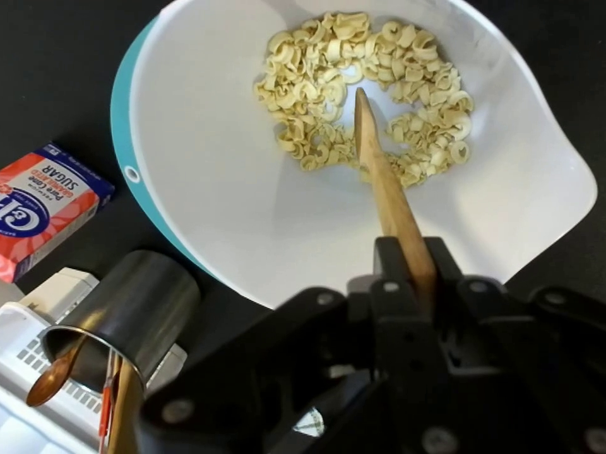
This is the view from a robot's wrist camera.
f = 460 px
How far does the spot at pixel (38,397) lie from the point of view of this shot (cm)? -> 58.5 centimetres from the camera.
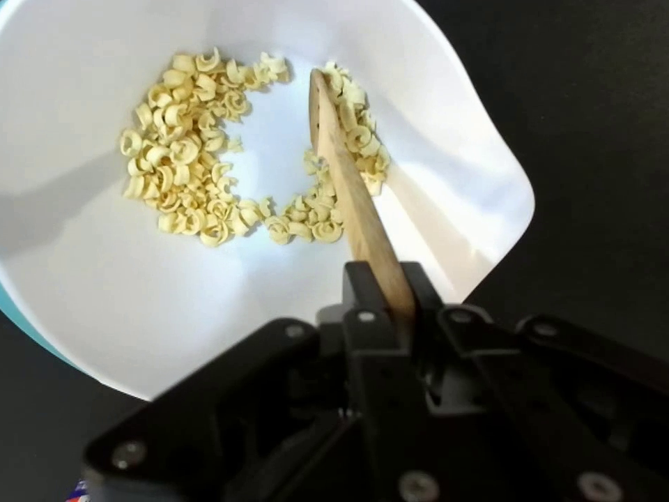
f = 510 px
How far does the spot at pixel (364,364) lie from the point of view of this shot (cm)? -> 10.2 centimetres from the camera.
